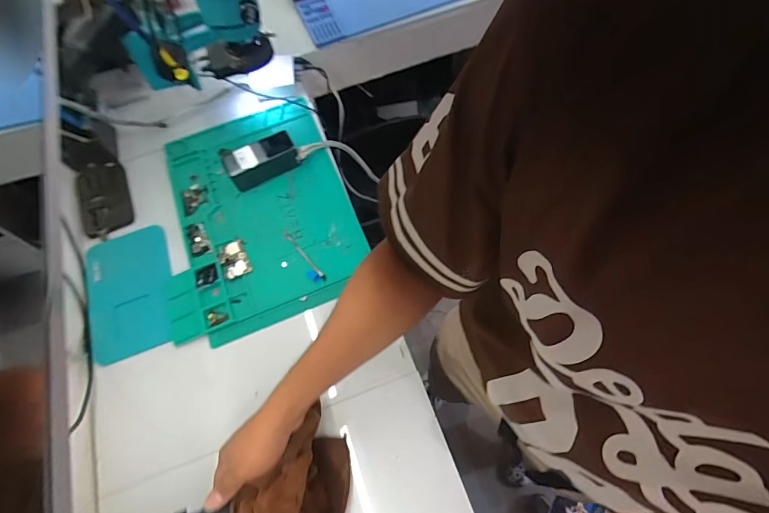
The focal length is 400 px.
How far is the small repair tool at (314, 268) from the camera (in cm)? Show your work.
Opposite edges: (283, 232), (325, 280)
Physical size across the view ≈ 10.9 cm
Size in the image = √((325 − 283)² + (280 − 232)²) = 64 px
Depth = focal length × physical size / size in the image = 400 × 10.9 / 64 = 68.1 cm
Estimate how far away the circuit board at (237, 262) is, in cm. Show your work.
Opposite edges: (227, 242), (239, 277)
Physical size across the view ≈ 6.3 cm
Size in the image = √((239 − 227)² + (277 − 242)²) = 37 px
Depth = focal length × physical size / size in the image = 400 × 6.3 / 37 = 68.1 cm
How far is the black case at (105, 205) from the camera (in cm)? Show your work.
Opposite edges: (91, 164), (104, 237)
Physical size across the view ≈ 13.8 cm
Size in the image = √((104 − 91)² + (237 − 164)²) = 74 px
Depth = focal length × physical size / size in the image = 400 × 13.8 / 74 = 74.6 cm
